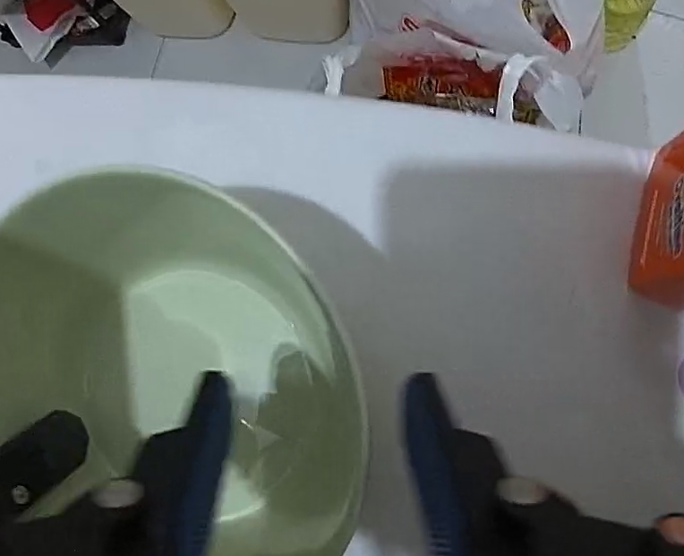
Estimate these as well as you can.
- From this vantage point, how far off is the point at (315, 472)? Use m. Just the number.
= 0.138
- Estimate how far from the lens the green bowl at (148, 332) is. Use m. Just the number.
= 0.158
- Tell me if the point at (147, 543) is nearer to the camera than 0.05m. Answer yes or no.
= No.
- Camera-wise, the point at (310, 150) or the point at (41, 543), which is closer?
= point at (41, 543)
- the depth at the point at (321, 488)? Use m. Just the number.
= 0.132
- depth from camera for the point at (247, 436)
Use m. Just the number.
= 0.154
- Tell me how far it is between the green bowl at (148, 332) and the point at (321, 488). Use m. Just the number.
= 0.070
